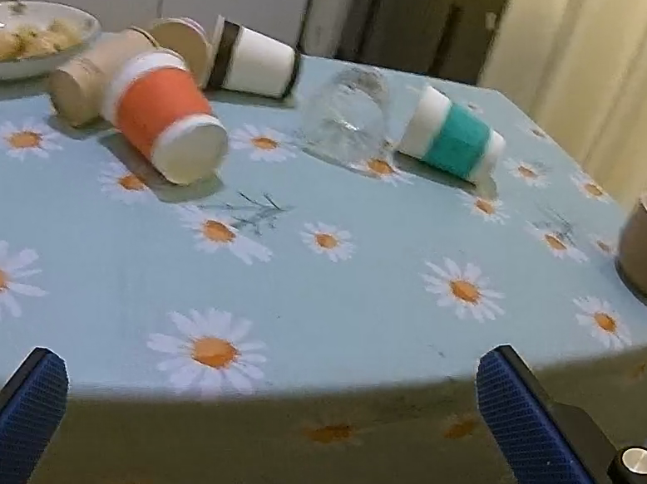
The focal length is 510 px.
<question>Which is nearest the camera out of the teal-sleeved cup at 446,133 and the orange-sleeved paper cup at 155,103?</question>
<answer>orange-sleeved paper cup</answer>
<question>Would you mind estimating how wide the orange-sleeved paper cup at 155,103 is in cm? Round it.</question>
<answer>6</answer>
